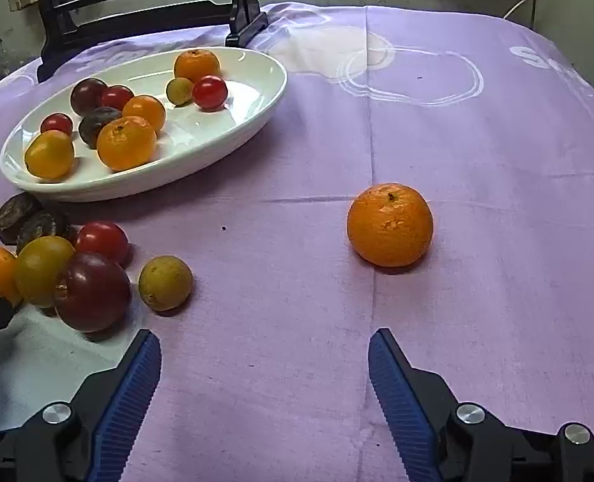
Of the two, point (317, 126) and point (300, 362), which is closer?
point (300, 362)

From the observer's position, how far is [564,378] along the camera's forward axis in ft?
0.44

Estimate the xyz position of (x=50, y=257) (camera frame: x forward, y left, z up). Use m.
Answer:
(0.174, 0.126, -0.009)

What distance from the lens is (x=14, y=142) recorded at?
10.76 inches

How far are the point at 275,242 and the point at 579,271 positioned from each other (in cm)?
17.2

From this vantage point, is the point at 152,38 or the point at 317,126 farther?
the point at 152,38

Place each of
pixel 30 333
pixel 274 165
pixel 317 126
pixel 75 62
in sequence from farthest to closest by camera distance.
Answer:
pixel 75 62 → pixel 317 126 → pixel 274 165 → pixel 30 333

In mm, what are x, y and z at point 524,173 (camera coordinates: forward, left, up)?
(236, -157, 45)

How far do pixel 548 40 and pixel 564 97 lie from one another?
234mm

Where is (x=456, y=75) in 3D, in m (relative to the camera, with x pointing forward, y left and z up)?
(0.345, -0.162, 0.163)

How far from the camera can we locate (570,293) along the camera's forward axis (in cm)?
16.5

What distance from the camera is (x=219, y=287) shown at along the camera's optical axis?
19.3cm

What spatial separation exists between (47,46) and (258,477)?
2.231 ft

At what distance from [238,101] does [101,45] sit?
17.08 inches

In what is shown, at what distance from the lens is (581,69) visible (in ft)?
2.89

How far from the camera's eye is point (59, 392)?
150 millimetres

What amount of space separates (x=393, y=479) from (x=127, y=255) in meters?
0.17

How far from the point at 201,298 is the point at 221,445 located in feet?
0.25

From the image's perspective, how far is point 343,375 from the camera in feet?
0.51

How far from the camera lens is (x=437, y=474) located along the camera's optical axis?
0.07 m

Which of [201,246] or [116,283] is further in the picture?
[201,246]

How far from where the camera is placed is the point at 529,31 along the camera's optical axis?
0.47m

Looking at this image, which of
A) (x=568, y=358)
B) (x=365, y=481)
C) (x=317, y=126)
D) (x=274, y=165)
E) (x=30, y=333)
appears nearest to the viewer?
(x=365, y=481)
